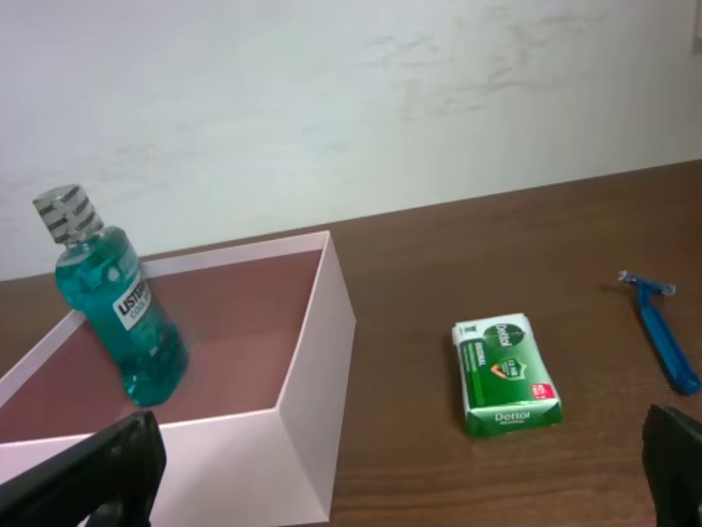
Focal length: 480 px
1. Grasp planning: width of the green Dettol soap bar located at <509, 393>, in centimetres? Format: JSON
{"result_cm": 5.3}
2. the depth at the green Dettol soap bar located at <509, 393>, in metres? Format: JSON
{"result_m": 0.289}
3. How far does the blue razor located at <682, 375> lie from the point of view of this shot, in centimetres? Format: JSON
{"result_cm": 29.7}
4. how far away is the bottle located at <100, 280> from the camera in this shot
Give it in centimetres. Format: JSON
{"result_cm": 32.8}
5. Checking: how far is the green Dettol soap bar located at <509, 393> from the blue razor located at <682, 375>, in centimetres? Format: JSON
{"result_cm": 11.2}
